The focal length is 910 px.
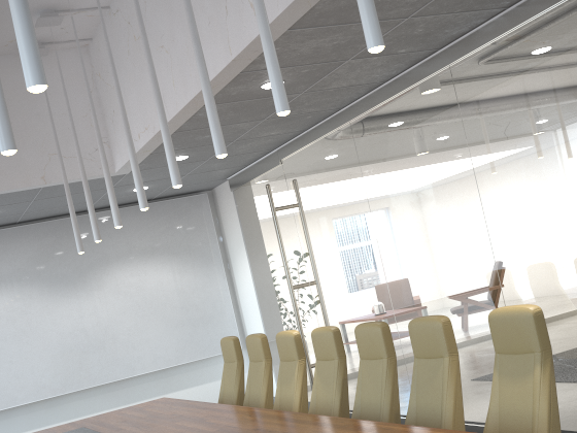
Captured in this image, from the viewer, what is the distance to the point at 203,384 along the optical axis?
13.9m

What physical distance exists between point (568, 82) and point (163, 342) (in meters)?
8.42

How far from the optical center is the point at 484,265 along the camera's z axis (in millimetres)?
8052

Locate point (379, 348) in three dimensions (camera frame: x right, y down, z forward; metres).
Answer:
(0.63, 0.92, 6.30)

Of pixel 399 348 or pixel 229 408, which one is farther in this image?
pixel 399 348

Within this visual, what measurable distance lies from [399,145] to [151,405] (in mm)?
3626

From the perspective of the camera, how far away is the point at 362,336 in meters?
6.50

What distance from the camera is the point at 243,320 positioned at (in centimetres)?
1416

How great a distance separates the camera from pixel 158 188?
42.2 ft

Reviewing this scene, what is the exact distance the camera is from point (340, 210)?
10.4m

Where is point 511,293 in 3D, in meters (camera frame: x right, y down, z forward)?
(1.91, 0.66, 7.76)

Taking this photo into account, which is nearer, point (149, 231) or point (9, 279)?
point (9, 279)

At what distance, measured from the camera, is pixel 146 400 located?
1357cm

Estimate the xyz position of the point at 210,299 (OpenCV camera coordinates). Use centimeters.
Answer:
(-119, 127, 1396)

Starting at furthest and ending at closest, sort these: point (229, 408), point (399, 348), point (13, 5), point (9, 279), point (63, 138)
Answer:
point (9, 279) → point (63, 138) → point (399, 348) → point (229, 408) → point (13, 5)

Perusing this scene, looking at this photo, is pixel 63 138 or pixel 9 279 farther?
pixel 9 279

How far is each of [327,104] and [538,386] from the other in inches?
204

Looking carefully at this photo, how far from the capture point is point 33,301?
13.0 metres

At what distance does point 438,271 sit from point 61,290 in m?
6.46

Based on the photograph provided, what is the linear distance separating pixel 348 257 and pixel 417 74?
271 centimetres

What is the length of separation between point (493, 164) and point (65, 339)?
24.9 ft

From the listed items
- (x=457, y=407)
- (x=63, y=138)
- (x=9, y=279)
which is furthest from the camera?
(x=9, y=279)

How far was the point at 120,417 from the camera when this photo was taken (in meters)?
8.91
